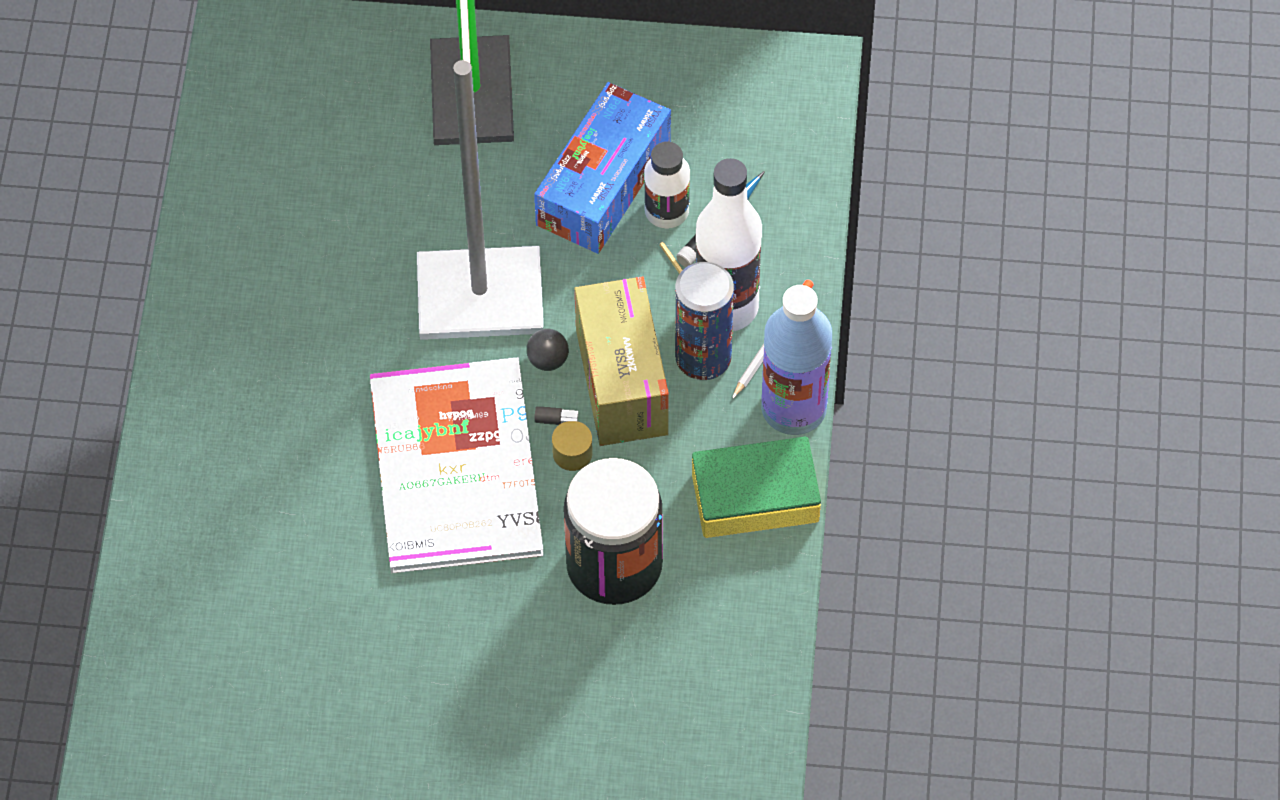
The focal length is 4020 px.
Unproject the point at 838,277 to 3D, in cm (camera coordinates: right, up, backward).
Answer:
(18.9, 11.7, -382.8)

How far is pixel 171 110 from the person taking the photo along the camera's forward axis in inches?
198.66

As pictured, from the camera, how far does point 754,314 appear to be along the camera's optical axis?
12.464ft

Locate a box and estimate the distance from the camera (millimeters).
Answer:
(621, 361), 3692 millimeters

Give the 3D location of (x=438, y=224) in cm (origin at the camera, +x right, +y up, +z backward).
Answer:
(-19.3, 16.8, -385.9)

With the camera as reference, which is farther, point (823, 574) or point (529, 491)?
point (823, 574)

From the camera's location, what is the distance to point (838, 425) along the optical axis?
15.805 ft

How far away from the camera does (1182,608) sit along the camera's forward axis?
469.4cm

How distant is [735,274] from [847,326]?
97.5cm

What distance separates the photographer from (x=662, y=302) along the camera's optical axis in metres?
3.815

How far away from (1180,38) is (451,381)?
1.647m

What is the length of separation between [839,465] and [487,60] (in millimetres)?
1025

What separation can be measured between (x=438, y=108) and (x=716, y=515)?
0.533 m

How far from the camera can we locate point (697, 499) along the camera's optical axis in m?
3.695

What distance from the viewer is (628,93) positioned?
3864mm

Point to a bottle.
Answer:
[666, 186]

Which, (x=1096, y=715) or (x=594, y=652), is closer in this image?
(x=594, y=652)

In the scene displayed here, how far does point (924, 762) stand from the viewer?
4.599 metres

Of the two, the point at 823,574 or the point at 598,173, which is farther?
the point at 823,574
